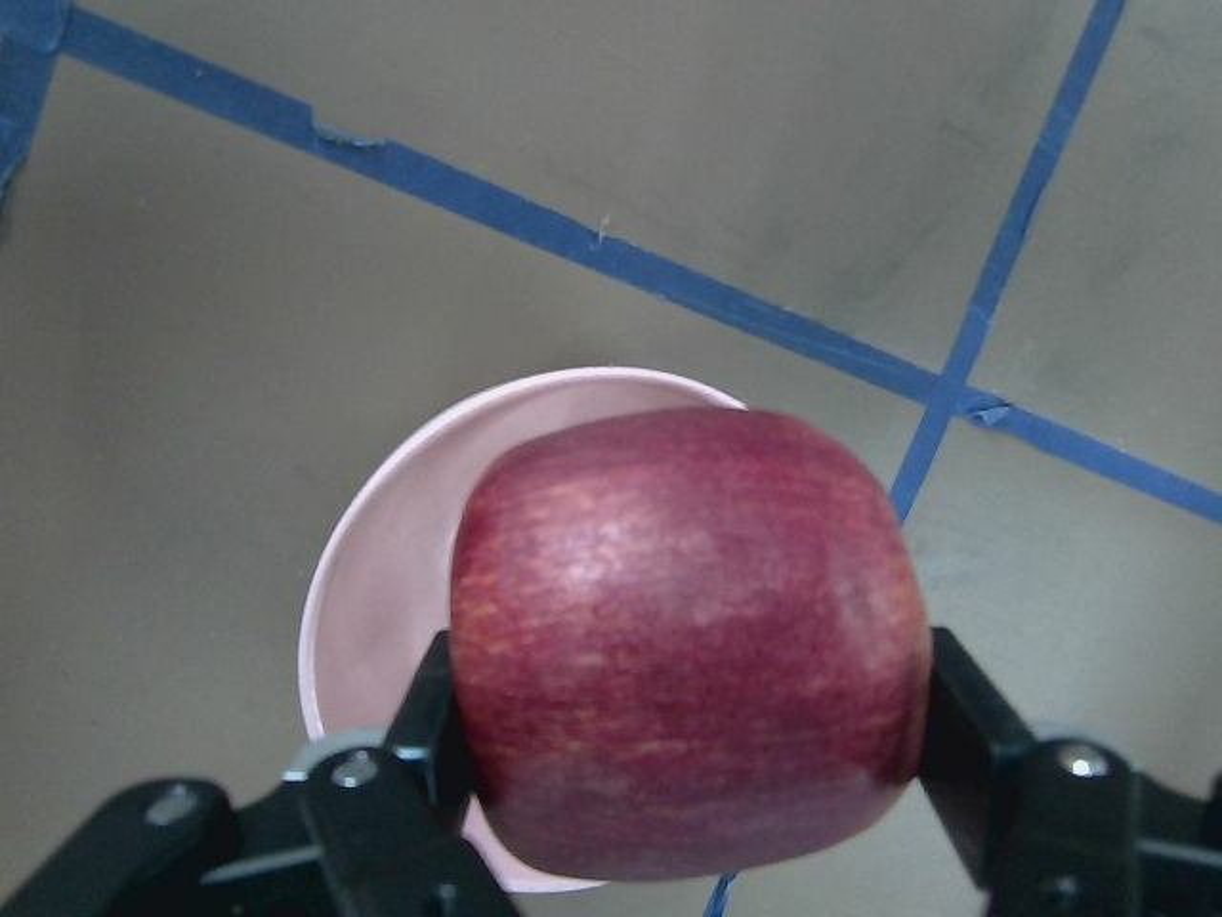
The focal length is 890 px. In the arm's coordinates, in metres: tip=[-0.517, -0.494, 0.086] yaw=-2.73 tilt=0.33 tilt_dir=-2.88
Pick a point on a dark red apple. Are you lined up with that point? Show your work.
Dark red apple: pixel (690, 639)
Spot straight below the gripper: (690, 671)
Gap right in the image ≈ -0.012 m
Gap up in the image ≈ 0.022 m
Image right, in the arm's axes = (cos(yaw), sin(yaw)) = (cos(-2.73), sin(-2.73)) = (-0.916, -0.400)
Image up, in the arm's axes = (-sin(yaw), cos(yaw)) = (0.400, -0.916)
Move = gap right × image right + gap up × image up = -0.012 × (-0.916, -0.400) + 0.022 × (0.400, -0.916) = (0.020, -0.015) m
Goal = tip + move = (-0.517, -0.494) + (0.020, -0.015) = (-0.497, -0.509) m
Length of the move = √(0.020² + (-0.015)²) = 0.025 m
Lined up (within 0.02 m)? 0.025 ≥ 0.02, so no
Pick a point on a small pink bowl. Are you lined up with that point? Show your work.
Small pink bowl: pixel (379, 591)
Spot straight below the gripper: (690, 671)
Gap right in the image ≈ -0.052 m
Gap up in the image ≈ -0.004 m
Image right, in the arm's axes = (cos(yaw), sin(yaw)) = (cos(-2.73), sin(-2.73)) = (-0.916, -0.400)
Image up, in the arm's axes = (-sin(yaw), cos(yaw)) = (0.400, -0.916)
Move = gap right × image right + gap up × image up = -0.052 × (-0.916, -0.400) + (-0.004) × (0.400, -0.916) = (0.046, 0.024) m
Goal = tip + move = (-0.517, -0.494) + (0.046, 0.024) = (-0.471, -0.470) m
Length of the move = √(0.046² + 0.024²) = 0.052 m
Lined up (within 0.02 m)? 0.052 ≥ 0.02, so no
